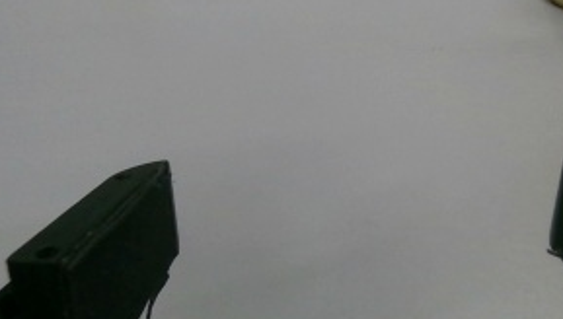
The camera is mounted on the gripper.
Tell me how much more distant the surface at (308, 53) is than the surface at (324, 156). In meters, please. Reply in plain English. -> Just about 0.059 meters.
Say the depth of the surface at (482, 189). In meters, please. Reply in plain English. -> 0.205 meters, roughly.
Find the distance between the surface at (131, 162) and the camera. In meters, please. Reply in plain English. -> 0.202 meters from the camera.
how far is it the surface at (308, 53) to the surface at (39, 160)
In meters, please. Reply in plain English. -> 0.161 meters or so.
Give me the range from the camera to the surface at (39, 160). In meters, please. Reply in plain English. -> Its depth is about 0.199 meters.
